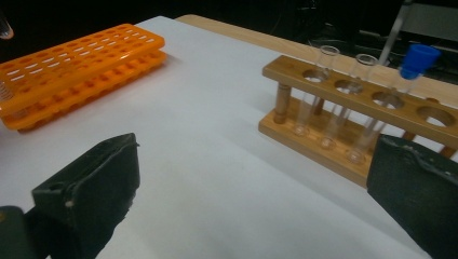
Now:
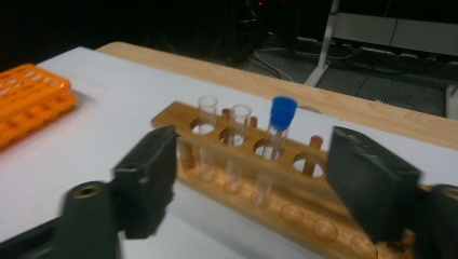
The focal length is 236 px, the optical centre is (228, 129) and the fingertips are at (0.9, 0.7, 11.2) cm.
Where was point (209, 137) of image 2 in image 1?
[324, 85]
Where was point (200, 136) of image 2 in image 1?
[315, 84]
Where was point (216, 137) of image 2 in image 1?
[331, 86]
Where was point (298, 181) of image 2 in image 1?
[425, 127]
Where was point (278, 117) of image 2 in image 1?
[414, 63]
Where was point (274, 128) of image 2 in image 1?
[406, 75]
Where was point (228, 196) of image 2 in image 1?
[321, 150]
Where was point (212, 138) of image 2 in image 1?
[327, 86]
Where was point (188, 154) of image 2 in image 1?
[284, 108]
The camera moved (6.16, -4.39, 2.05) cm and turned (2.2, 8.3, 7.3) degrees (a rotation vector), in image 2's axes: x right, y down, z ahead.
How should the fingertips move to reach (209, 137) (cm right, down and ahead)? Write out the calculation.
Match in image 1: (324, 85)
Lens distortion: small
With the camera's turn undone = (324, 85) rotated by (-2.2, -8.3, -7.3) degrees = (280, 87)
Shift in x = 280 - 209 = 71 px
Pixels from centre = 280 - 228 = 52 px
Depth = (focal length * move right - pixels from centre * move ahead) / shift = (236 * 6.16 - 52 * 2.05) / 71 = (1453.76 - 106.6) / 71 = 1347.16 / 71 = 19.0 cm
Right of the camera = (x - centre x) * depth / focal length = (209 - 228) * 19.0 / 236 = -1.5 cm
Down from the camera = (y - centre y) * depth / focal length = (137 - 129) * 19.0 / 236 = 0.6 cm
Offset = (right, down, depth) - fingertips = (-1.5, 0.6, 19.0) - (0.9, 0.7, 11.2) = (-2.4, -0.1, 7.8) cm
Would the fingertips close on that exact spot? no
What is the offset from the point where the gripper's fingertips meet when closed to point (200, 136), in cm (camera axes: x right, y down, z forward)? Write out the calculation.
Match in image 1: (315, 84)
Lens distortion: small
With the camera's turn undone = (315, 84) rotated by (-2.2, -8.3, -7.3) degrees = (272, 87)
Shift in x = 272 - 200 = 72 px
Pixels from centre = 272 - 228 = 44 px
Depth = (focal length * move right - pixels from centre * move ahead) / shift = (236 * 6.16 - 44 * 2.05) / 72 = (1453.76 - 90.2) / 72 = 1363.56 / 72 = 18.9 cm
Right of the camera = (x - centre x) * depth / focal length = (200 - 228) * 18.9 / 236 = -2.2 cm
Down from the camera = (y - centre y) * depth / focal length = (136 - 129) * 18.9 / 236 = 0.6 cm
Offset = (right, down, depth) - fingertips = (-2.2, 0.6, 18.9) - (0.9, 0.7, 11.2) = (-3.1, -0.1, 7.7) cm
Would the fingertips close on that exact spot? no
